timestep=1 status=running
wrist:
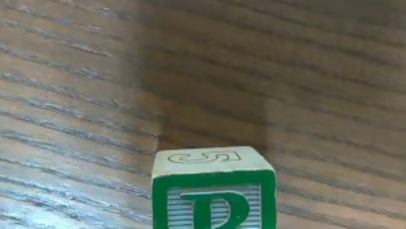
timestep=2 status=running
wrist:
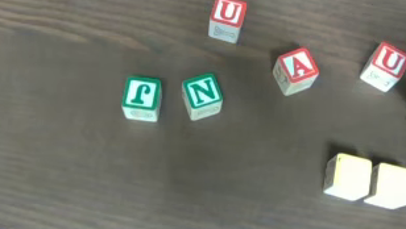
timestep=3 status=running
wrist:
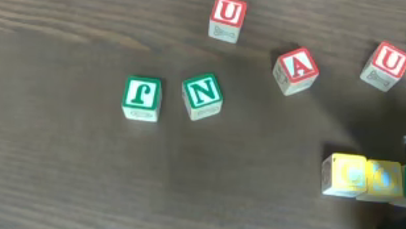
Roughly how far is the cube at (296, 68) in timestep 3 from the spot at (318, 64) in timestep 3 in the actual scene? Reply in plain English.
The vector from the cube at (296, 68) in timestep 3 to the spot at (318, 64) in timestep 3 has a length of 0.05 m.
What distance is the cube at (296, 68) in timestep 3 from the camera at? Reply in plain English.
Looking through the camera, the cube at (296, 68) in timestep 3 is about 0.39 m away.
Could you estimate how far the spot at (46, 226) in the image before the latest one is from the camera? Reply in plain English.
The spot at (46, 226) in the image before the latest one appears at a camera distance of 0.36 m.
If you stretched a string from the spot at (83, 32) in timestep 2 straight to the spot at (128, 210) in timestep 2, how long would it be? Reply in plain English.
Straight-line distance, the spot at (83, 32) in timestep 2 to the spot at (128, 210) in timestep 2: 0.18 m.
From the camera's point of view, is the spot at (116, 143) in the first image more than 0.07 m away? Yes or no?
yes
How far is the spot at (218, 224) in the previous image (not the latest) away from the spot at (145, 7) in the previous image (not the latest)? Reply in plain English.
distance from the spot at (218, 224) in the previous image (not the latest) to the spot at (145, 7) in the previous image (not the latest) is roughly 0.23 m
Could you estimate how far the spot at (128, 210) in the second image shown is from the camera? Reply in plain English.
The z-distance from the camera to the spot at (128, 210) in the second image shown is 0.37 m.
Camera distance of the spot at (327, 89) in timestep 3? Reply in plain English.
The range from the camera to the spot at (327, 89) in timestep 3 is 0.42 m.
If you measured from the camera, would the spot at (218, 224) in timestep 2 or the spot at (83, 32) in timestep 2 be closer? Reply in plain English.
Of the spot at (218, 224) in timestep 2 and the spot at (83, 32) in timestep 2, the camera is closer to the spot at (218, 224) in timestep 2.
